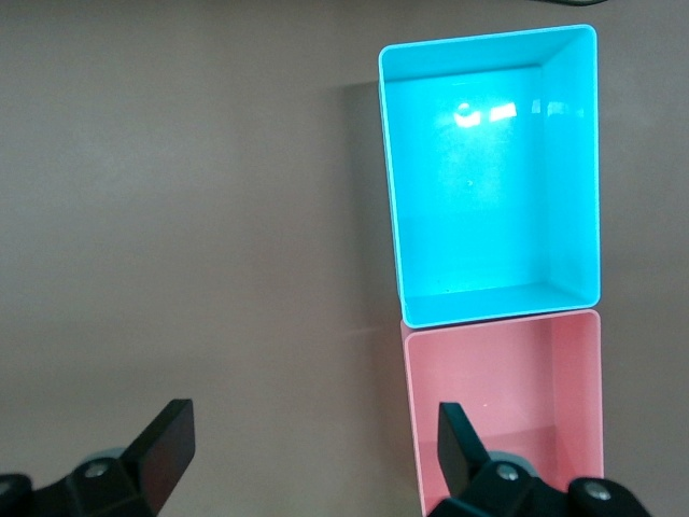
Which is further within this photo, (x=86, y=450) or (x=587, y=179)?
(x=86, y=450)

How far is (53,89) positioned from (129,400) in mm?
438

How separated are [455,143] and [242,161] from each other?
287mm

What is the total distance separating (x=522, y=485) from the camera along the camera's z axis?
0.328 ft

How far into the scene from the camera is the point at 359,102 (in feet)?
1.797

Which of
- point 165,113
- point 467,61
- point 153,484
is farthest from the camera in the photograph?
point 165,113

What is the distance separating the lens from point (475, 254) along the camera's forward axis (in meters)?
0.583

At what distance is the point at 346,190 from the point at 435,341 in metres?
0.251

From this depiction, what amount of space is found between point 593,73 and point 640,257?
28.4cm

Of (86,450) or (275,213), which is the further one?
(86,450)

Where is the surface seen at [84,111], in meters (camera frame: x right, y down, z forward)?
(-0.346, -0.196, 0.543)

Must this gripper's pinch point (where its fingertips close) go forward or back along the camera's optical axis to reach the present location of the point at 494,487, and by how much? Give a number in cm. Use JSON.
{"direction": "back", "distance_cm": 6.5}

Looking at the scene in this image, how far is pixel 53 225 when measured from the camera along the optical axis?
56.6cm

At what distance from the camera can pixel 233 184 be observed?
22.10 inches

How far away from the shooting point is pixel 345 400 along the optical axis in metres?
0.612

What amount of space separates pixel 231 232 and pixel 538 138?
17.13 inches

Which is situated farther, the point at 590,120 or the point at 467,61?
the point at 467,61

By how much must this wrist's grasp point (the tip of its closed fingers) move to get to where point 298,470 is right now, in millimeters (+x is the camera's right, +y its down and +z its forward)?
(-63, 259, 465)

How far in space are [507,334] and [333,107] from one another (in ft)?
1.316

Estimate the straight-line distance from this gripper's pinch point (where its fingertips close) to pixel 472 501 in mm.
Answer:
81

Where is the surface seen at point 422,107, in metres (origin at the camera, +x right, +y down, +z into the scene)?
(0.100, -0.203, 0.551)

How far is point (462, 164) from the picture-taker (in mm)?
563

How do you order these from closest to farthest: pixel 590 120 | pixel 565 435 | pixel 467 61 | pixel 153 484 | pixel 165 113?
1. pixel 153 484
2. pixel 590 120
3. pixel 467 61
4. pixel 165 113
5. pixel 565 435

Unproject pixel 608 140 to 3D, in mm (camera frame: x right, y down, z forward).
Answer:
(356, -163, 561)

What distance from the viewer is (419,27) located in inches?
21.05

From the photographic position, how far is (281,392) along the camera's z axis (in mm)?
609

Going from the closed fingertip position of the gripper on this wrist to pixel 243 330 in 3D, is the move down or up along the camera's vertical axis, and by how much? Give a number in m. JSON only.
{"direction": "down", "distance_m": 0.040}
